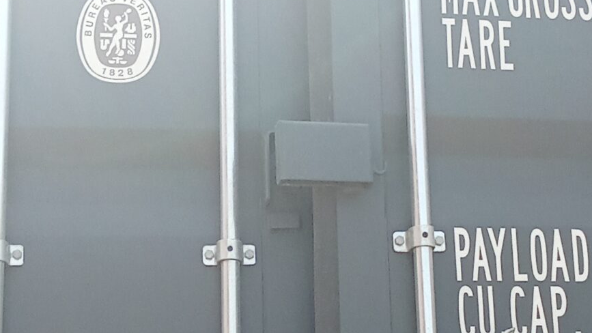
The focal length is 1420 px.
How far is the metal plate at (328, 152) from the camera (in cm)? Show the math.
Edges: (271, 154), (372, 154)
Actual size ≈ 18.1 cm
Apparent size = 372 − 271 = 101 px
Depth = focal length × actual size / apparent size = 1420 × 18.1 / 101 = 254.5 cm
